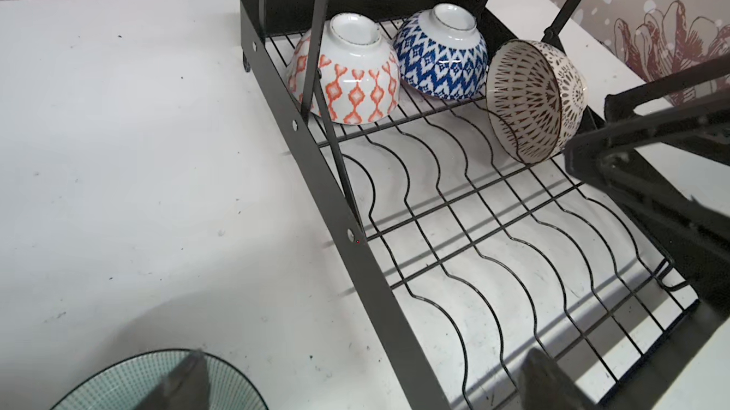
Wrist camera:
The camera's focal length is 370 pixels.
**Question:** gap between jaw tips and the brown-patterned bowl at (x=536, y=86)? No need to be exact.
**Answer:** approximately 13 in

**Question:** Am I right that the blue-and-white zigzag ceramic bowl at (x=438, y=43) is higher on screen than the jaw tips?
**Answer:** yes

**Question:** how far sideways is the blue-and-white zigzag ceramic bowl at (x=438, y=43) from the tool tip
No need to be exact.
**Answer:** 3 in to the right

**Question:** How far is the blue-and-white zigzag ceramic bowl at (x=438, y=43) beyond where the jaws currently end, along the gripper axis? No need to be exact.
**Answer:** approximately 12 in

